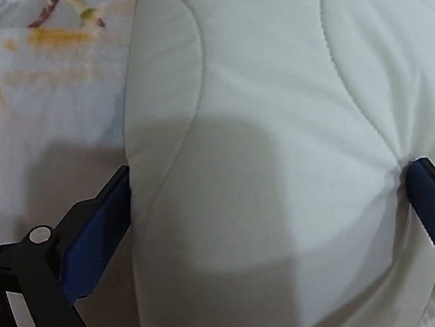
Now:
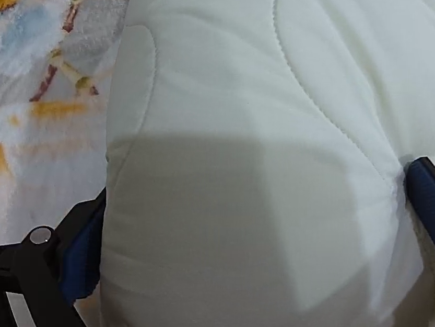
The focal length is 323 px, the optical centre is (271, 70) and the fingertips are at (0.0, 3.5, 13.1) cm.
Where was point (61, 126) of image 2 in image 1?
[64, 54]
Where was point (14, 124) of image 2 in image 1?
[9, 49]
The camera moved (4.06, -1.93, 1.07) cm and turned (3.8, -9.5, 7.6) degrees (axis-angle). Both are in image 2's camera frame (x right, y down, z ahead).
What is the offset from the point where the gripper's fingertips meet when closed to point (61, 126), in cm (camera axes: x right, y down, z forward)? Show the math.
Match in image 1: (64, 54)
Lens distortion: too large to triangulate
Depth ≈ 17.8 cm
Right of the camera ≈ -13.9 cm
Down from the camera ≈ 3.7 cm
From the fingertips = (right, down, depth) - fingertips = (-13.9, 3.7, 17.8) - (0.0, 3.5, 13.1) = (-13.9, 0.2, 4.7) cm
If I closed now, would that point be between the fingertips? no
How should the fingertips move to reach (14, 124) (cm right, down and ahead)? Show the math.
Match in image 1: (9, 49)
Lens distortion: too large to triangulate
Depth ≈ 16.9 cm
Right of the camera ≈ -17.9 cm
Down from the camera ≈ 3.8 cm
From the fingertips = (right, down, depth) - fingertips = (-17.9, 3.8, 16.9) - (0.0, 3.5, 13.1) = (-17.9, 0.3, 3.8) cm
If I closed now, would that point be between the fingertips? no
